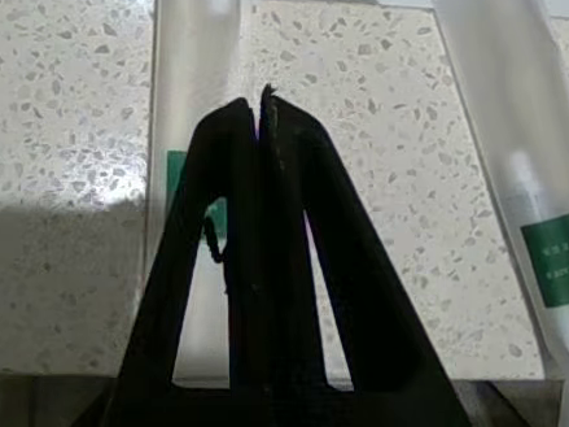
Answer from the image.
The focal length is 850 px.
**Point (29, 230) is how far from the camera?
1. 13.1 centimeters
2. 26.8 centimeters**
2. 26.8 centimeters

**how far away is point (123, 92) from the camera in this shot
1. 13.6 centimeters
2. 27.7 centimeters**
2. 27.7 centimeters

**What distance is point (416, 49) from the camera at?
1. 16.1 centimeters
2. 30.1 centimeters**
2. 30.1 centimeters

**What's the depth to point (162, 9)?
1. 28.2 centimeters
2. 41.1 centimeters**
1. 28.2 centimeters

**how far away is point (1, 95) from the camera in this shot
1. 12.9 centimeters
2. 55.8 centimeters
3. 26.8 centimeters**
3. 26.8 centimeters

